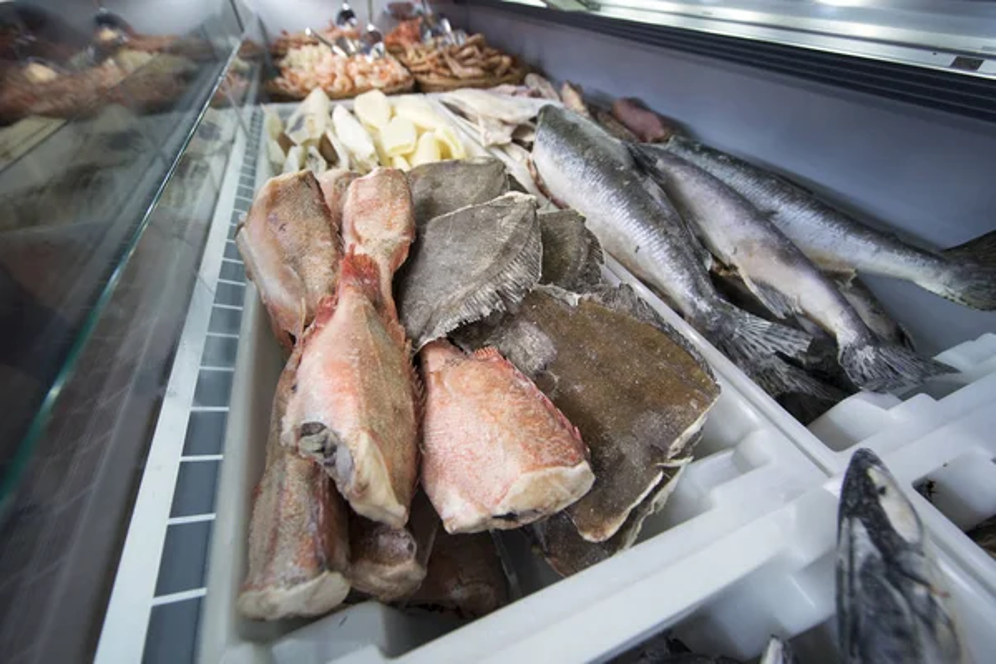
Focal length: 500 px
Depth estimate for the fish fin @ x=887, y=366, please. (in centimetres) 48.8cm
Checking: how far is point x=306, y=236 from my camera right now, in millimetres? 497mm
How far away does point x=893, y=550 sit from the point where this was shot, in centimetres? 32.0cm
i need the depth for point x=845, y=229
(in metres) 0.626m
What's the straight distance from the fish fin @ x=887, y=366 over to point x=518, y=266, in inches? 14.6in
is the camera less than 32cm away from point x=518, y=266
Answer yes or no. No
